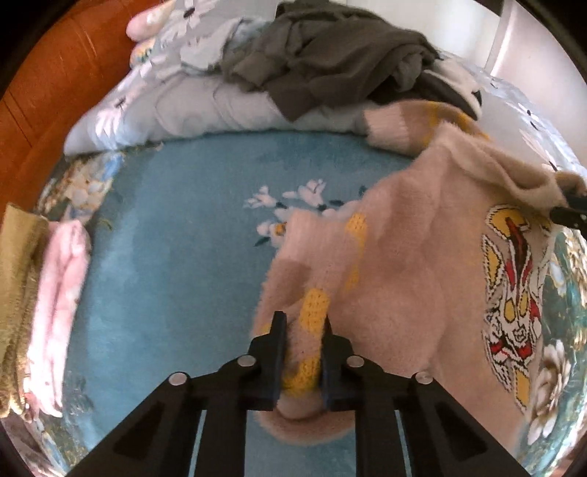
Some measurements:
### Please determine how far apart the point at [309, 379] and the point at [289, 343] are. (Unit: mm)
Around 19 mm.

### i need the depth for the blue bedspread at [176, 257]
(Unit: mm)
Roughly 217 mm from the viewpoint.

